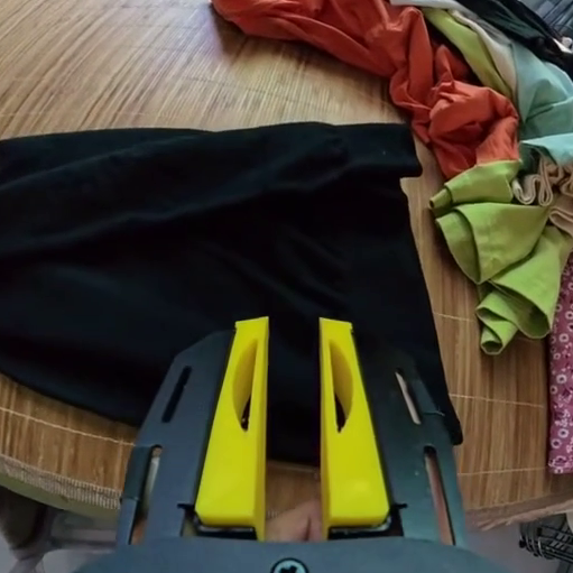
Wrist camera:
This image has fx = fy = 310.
Along the camera's viewing axis, the spot at column 465, row 140 is forty-three centimetres out.
The z-distance from the camera to the spot at column 54, row 427 is twenty-three centimetres.
The spot at column 160, row 261 lies at roughly twenty-eight centimetres from the camera.
